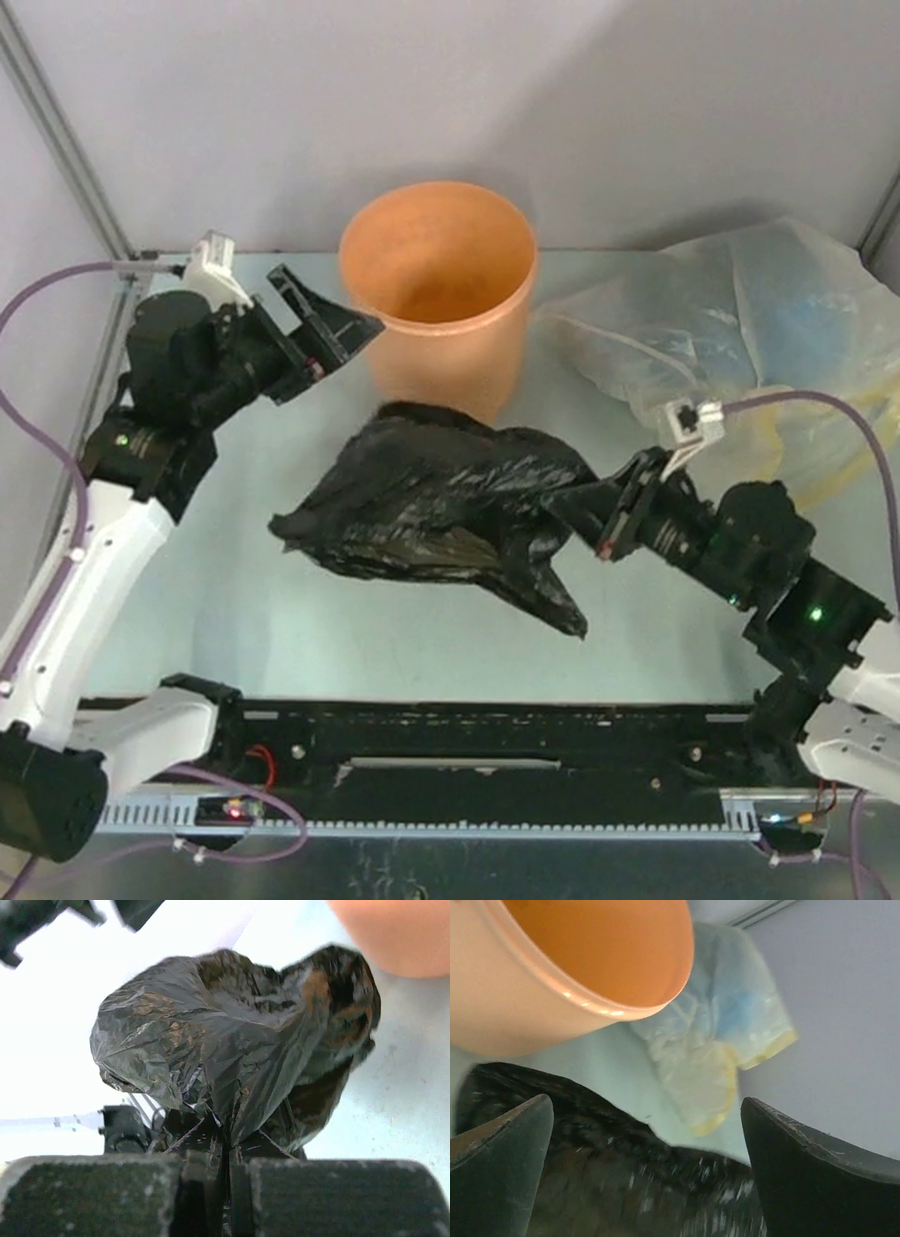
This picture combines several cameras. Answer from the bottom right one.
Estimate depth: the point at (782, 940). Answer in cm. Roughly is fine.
Approx. 85 cm
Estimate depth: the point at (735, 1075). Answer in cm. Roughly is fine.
Approx. 65 cm
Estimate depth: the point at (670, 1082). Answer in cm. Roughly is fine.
Approx. 62 cm
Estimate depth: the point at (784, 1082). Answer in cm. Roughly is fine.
Approx. 85 cm
